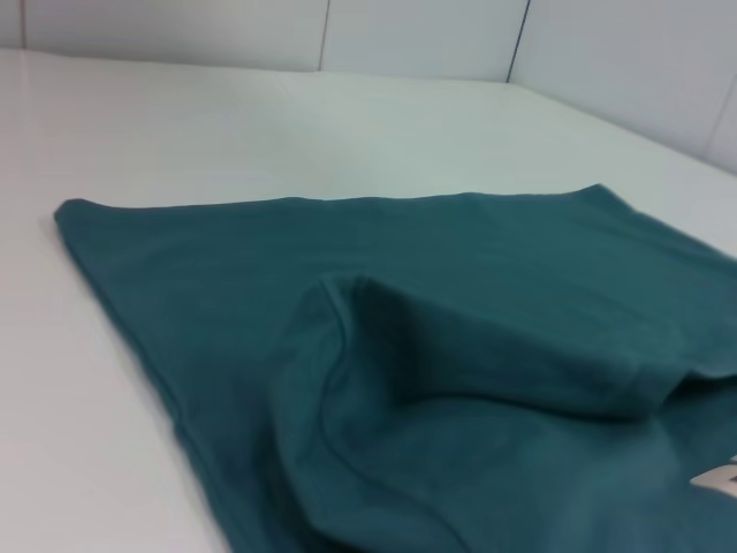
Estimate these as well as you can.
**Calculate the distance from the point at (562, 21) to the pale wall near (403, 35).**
269 mm or so.

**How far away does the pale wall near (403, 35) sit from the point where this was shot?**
1080 mm from the camera.

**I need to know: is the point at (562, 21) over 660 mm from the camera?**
Yes.

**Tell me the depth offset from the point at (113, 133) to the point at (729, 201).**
About 181 mm further away.

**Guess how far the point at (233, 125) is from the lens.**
I'd estimate 727 mm.

